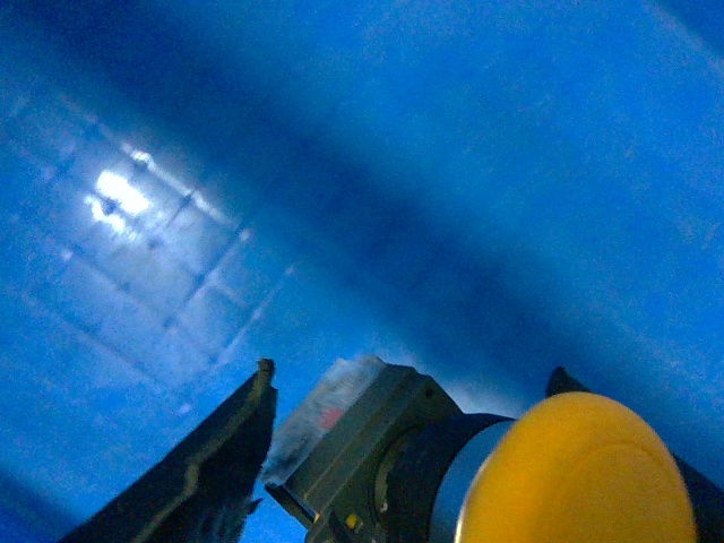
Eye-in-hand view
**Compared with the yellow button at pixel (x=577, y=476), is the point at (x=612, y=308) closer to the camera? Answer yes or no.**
No

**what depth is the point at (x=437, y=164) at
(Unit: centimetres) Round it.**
Its depth is about 18 centimetres.

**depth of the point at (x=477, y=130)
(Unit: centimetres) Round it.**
It's roughly 18 centimetres from the lens.

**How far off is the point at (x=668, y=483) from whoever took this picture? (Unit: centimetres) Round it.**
It's 6 centimetres away.

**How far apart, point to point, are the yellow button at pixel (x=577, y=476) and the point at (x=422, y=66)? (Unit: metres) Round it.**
approx 0.16 metres

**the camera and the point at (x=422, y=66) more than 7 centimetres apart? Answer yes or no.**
Yes

